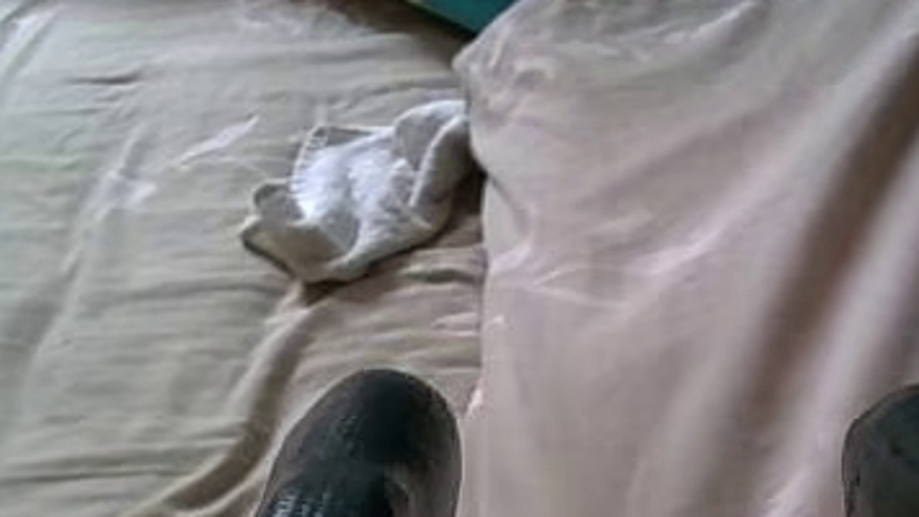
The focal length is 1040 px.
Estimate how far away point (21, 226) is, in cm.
72.2
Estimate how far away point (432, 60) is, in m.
0.820
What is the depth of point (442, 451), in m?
0.098
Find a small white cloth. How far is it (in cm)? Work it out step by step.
Location: (367, 195)
Opposite edges: (246, 222), (465, 175)
Apparent size = sqrt((465 - 246)^2 + (222 - 175)^2) = 224 px
Real size ≈ 14.7 cm
Depth = focal length * real size / apparent size = 1040 * 14.7 / 224 = 68.2 cm
